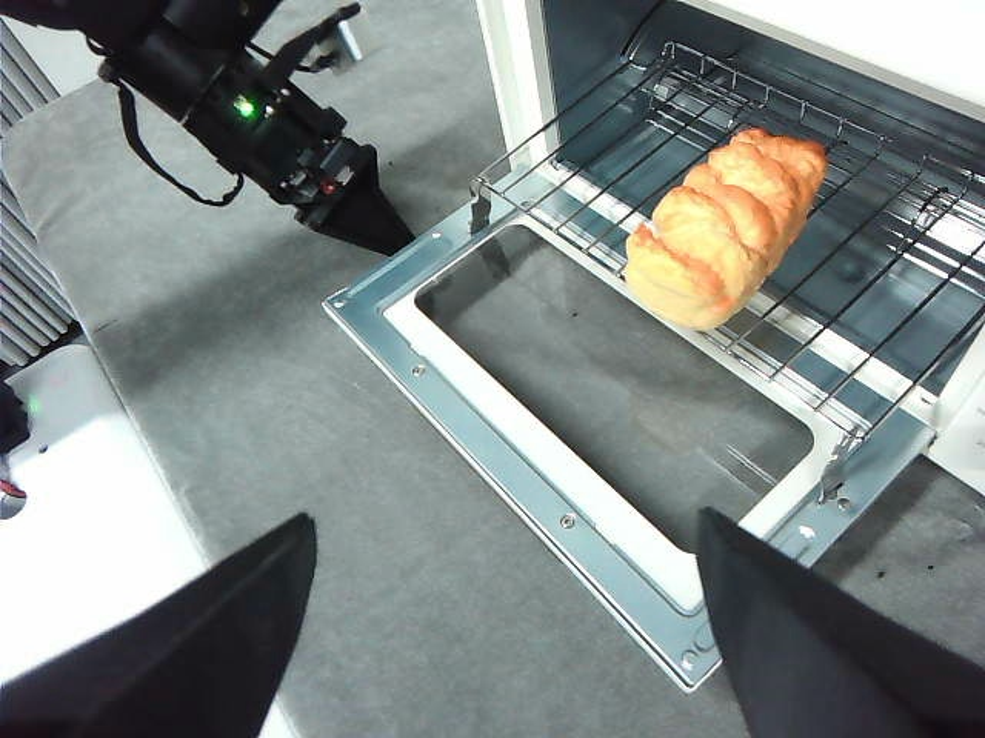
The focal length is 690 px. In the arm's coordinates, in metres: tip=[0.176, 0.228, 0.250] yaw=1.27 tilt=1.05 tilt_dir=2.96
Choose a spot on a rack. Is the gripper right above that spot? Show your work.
Rack: pixel (862, 294)
Spot straight below the gripper: below the image
Gap right in the image: about 0.161 m
Gap up in the image: about 0.218 m
Image right, in the arm's axes = (cos(yaw), sin(yaw)) = (cos(1.27), sin(1.27)) = (0.296, 0.955)
Image up, in the arm's axes = (-sin(yaw), cos(yaw)) = (-0.955, 0.296)
Move = gap right * image right + gap up * image up = 0.161 * (0.296, 0.955) + 0.218 * (-0.955, 0.296) = (-0.161, 0.218) m
Target = tip + move = (0.176, 0.228) + (-0.161, 0.218) = (0.015, 0.446) m
Length of the move = sqrt((-0.161)^2 + 0.218^2) = 0.271 m
Lined up (within 0.02 m)? 0.271 >= 0.02, so no
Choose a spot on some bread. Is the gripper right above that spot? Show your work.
Bread: pixel (724, 229)
Spot straight below the gripper: below the image
Gap right in the image: about 0.074 m
Gap up in the image: about 0.177 m
Image right, in the arm's axes = (cos(yaw), sin(yaw)) = (cos(1.27), sin(1.27)) = (0.296, 0.955)
Image up, in the arm's axes = (-sin(yaw), cos(yaw)) = (-0.955, 0.296)
Move = gap right * image right + gap up * image up = 0.074 * (0.296, 0.955) + 0.177 * (-0.955, 0.296) = (-0.147, 0.123) m
Target = tip + move = (0.176, 0.228) + (-0.147, 0.123) = (0.029, 0.351) m
Length of the move = sqrt((-0.147)^2 + 0.123^2) = 0.192 m
Lined up (within 0.02 m)? 0.192 >= 0.02, so no
